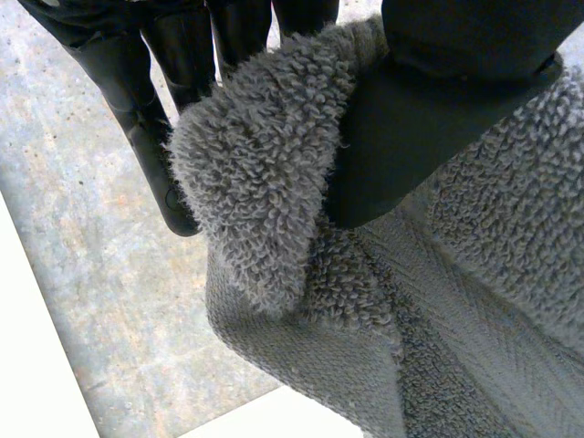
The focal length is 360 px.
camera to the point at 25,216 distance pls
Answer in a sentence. The z-distance from the camera to the point at 25,216 is 60.9 cm.
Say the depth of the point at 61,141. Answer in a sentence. The distance between the lens and the point at 61,141 is 62.5 cm.
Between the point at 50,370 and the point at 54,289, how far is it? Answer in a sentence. Between the point at 54,289 and the point at 50,370, the distance is 13.4 cm.
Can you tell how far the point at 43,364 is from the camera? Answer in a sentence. The distance between the camera and the point at 43,364 comes out to 53.2 cm.
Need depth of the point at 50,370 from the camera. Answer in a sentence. From the viewpoint of this photo, the point at 50,370 is 54.0 cm away.
